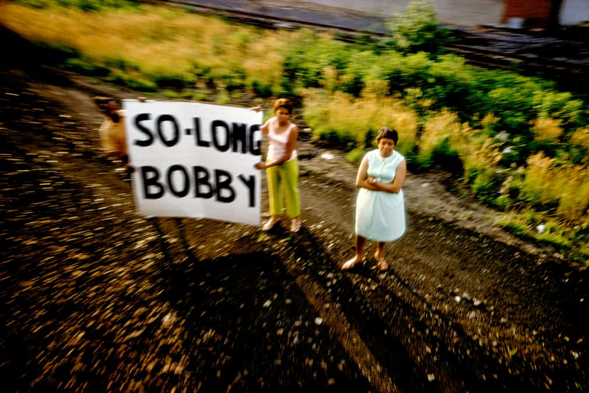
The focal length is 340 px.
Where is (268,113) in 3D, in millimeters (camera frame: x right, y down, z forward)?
(-587, -1880, 7805)

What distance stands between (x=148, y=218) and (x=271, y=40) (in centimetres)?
950

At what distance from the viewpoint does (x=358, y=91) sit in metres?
8.73

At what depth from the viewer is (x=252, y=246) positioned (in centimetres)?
408

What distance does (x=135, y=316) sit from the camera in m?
3.01

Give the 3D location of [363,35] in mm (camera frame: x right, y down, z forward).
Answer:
(2712, -6360, 13656)

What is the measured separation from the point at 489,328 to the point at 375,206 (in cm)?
156

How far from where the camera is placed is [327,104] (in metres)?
7.83

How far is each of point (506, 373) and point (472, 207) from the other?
9.72ft

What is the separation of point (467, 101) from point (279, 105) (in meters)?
6.00

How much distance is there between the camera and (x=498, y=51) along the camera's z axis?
1326 centimetres

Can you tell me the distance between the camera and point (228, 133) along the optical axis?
11.7 feet

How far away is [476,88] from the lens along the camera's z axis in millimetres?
8133

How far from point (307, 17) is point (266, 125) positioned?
15.4m

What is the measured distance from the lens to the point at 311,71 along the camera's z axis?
9594mm

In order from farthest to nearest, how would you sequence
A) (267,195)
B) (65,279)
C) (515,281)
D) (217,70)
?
(217,70)
(267,195)
(515,281)
(65,279)

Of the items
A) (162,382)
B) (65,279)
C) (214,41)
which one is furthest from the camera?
(214,41)

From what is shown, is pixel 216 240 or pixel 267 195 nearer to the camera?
pixel 216 240

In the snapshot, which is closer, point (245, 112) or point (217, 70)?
point (245, 112)

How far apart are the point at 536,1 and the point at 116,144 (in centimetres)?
2180

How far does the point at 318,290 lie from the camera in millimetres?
3512

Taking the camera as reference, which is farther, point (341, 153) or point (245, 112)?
point (341, 153)

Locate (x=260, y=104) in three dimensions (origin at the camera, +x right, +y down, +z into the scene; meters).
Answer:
(-0.81, -2.22, 8.34)
